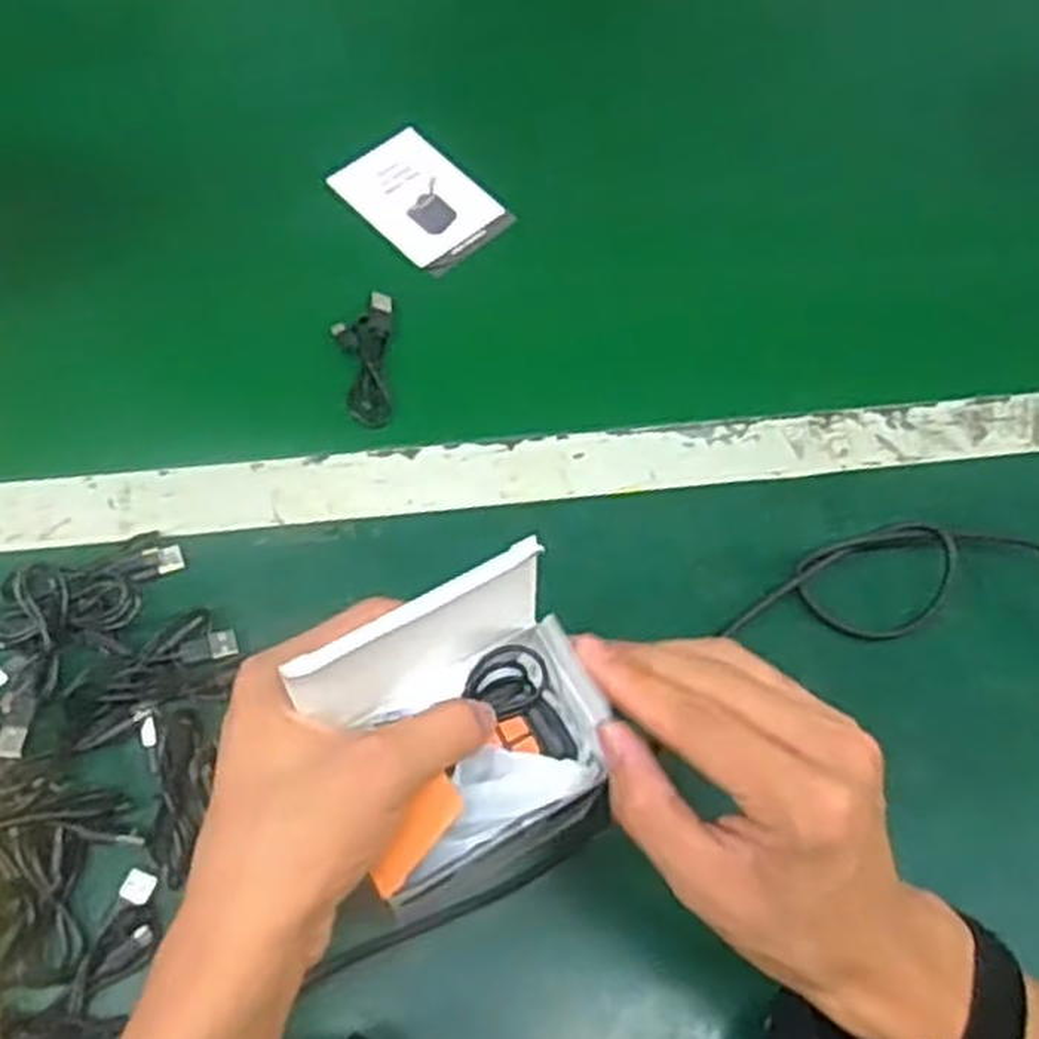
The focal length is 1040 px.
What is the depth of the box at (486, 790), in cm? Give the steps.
Edges: (398, 606), (519, 875)
Physical size ≈ 10.4 cm
Size in the image = √((519 − 398)² + (875 − 606)²) = 295 px
Distance = focal length × physical size ÷ size in the image = 1040 × 10.4 ÷ 295 = 36.7 cm
